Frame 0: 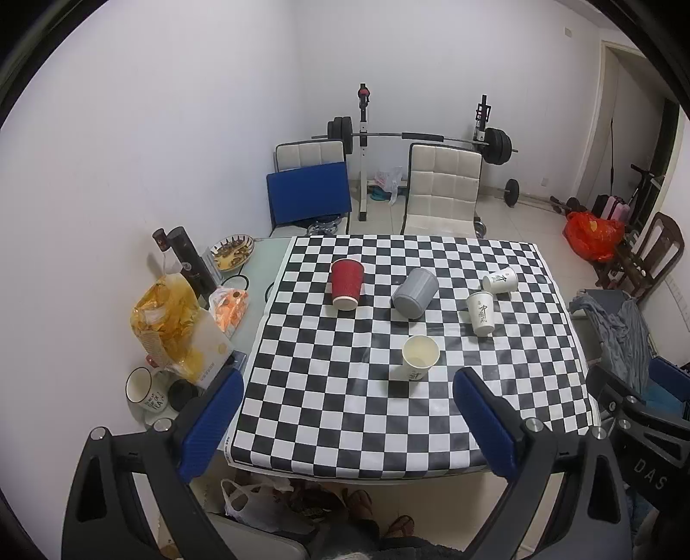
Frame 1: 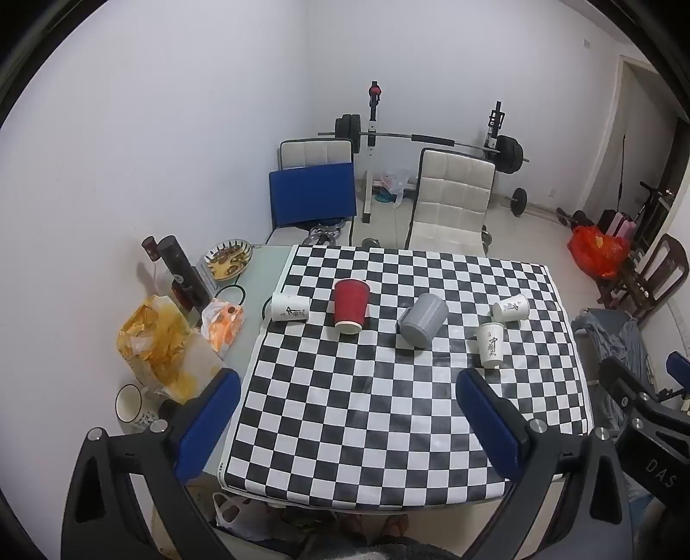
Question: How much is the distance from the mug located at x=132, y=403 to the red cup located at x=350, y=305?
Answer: around 0.582 m

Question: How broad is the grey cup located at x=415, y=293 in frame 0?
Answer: around 0.082 m

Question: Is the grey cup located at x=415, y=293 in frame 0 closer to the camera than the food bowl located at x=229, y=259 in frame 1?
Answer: yes

